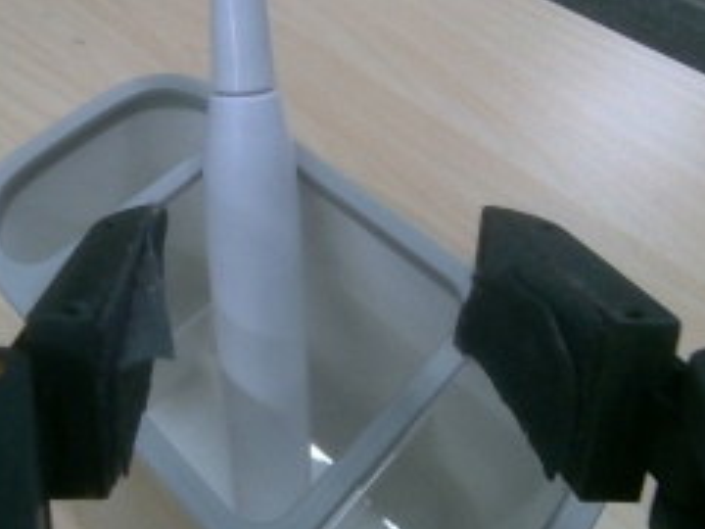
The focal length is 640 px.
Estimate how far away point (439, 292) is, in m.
0.148
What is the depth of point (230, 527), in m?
0.114
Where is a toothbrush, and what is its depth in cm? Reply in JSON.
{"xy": [254, 224], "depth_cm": 15.0}
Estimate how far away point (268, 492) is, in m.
0.171
